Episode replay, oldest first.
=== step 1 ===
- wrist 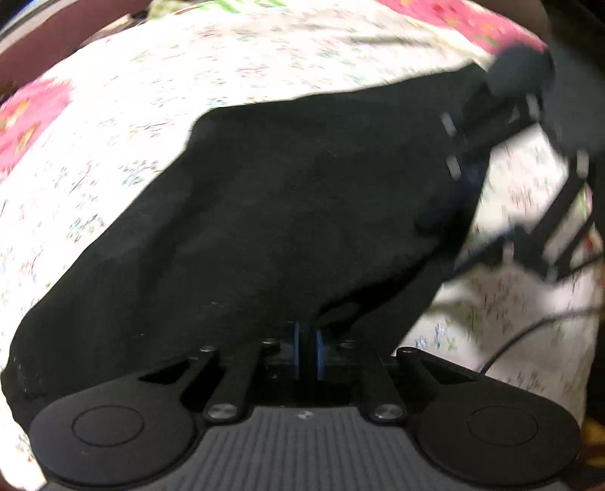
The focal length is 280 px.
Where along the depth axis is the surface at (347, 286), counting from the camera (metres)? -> Roughly 0.17m.
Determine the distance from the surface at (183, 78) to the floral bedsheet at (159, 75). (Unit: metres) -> Roughly 0.06m.
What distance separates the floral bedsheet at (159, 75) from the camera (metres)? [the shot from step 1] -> Roughly 0.32m.
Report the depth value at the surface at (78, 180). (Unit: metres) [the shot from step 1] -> Roughly 0.22m.
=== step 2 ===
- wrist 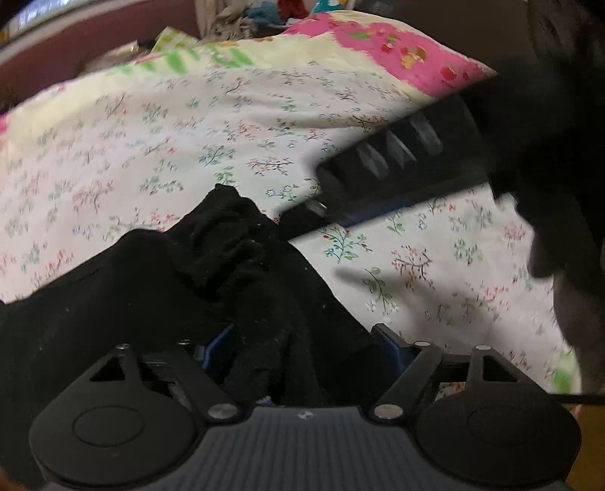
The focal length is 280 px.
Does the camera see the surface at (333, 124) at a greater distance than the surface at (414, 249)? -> Yes.
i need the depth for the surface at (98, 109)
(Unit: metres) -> Roughly 0.32m.
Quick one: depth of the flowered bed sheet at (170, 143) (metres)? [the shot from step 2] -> Roughly 0.31m.
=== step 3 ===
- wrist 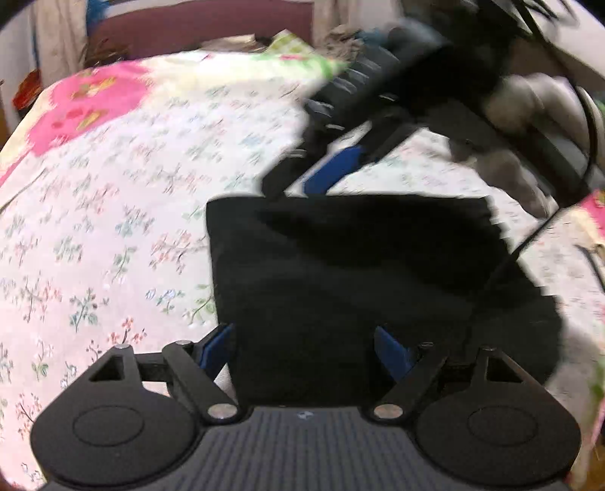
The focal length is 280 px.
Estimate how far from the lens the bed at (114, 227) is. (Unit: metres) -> Roughly 0.23m.
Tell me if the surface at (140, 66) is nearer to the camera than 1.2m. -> Yes.
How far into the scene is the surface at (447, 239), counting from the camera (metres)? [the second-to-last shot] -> Roughly 0.29m.
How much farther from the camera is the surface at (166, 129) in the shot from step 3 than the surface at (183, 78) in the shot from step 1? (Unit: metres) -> 0.05m.
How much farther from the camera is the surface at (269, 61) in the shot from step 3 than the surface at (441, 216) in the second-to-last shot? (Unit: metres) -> 0.30m.
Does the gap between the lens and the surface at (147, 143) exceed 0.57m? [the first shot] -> No.
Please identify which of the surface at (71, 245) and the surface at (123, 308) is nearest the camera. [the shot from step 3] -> The surface at (123, 308).
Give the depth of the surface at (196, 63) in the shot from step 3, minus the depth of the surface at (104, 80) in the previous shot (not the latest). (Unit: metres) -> 0.16m.
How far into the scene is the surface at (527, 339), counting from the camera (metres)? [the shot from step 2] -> Roughly 0.21m.
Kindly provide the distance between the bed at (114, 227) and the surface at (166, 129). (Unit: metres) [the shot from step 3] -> Roughly 0.21m.
